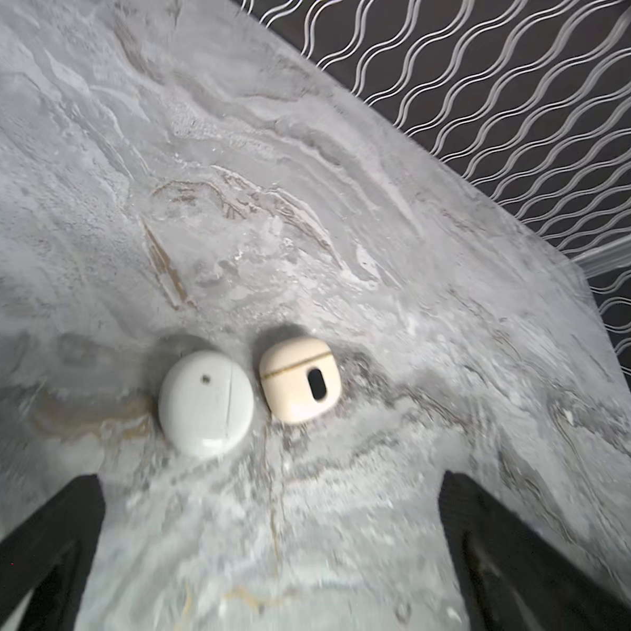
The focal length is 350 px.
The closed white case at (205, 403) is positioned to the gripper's left.
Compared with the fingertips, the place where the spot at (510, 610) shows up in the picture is lower.
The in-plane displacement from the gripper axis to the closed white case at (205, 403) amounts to 3.2 cm to the left and 3.4 cm down.
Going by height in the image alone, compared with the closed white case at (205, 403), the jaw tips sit lower.
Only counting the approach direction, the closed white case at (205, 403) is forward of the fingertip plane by 7.1 cm.
